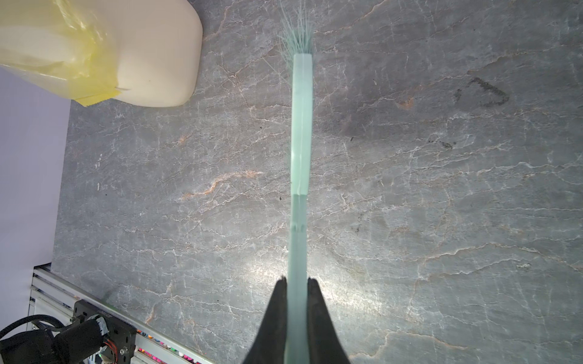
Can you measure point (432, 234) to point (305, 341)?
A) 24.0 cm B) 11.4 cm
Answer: A
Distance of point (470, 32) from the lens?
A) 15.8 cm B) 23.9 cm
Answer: B
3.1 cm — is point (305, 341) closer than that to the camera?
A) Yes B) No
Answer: B
